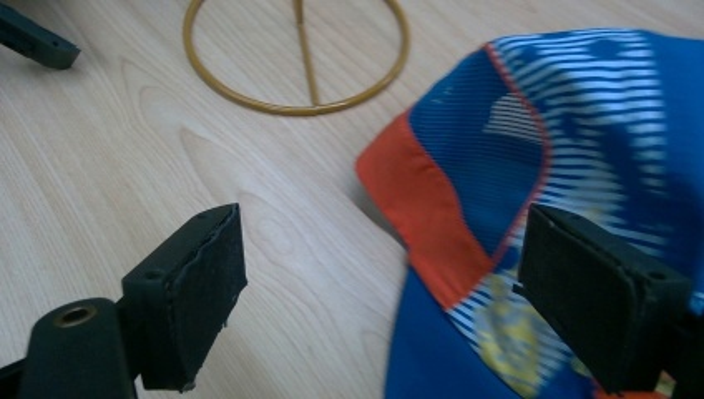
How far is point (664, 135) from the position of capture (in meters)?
0.105

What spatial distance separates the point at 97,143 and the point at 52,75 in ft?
0.207

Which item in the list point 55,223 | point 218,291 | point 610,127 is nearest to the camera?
point 218,291

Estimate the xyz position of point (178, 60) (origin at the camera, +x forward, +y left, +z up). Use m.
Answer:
(0.237, 0.114, 0.091)

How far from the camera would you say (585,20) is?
0.984 ft

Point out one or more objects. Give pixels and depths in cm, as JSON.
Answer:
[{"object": "cap", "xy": [573, 132], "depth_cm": 12.3}]

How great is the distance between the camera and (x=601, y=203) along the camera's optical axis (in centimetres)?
12.2

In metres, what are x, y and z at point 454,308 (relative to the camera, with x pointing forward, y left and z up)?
(0.157, -0.045, -0.048)

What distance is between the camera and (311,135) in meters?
0.220

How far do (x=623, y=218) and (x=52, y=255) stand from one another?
242mm

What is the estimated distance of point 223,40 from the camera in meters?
0.248

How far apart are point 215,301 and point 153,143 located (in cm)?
16.1

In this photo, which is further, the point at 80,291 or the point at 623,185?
the point at 80,291

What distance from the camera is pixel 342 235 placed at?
19.3cm

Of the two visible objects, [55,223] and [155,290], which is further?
[55,223]

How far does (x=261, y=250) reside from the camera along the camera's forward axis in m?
0.185

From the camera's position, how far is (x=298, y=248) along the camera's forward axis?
0.187 meters

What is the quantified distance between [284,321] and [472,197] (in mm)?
104
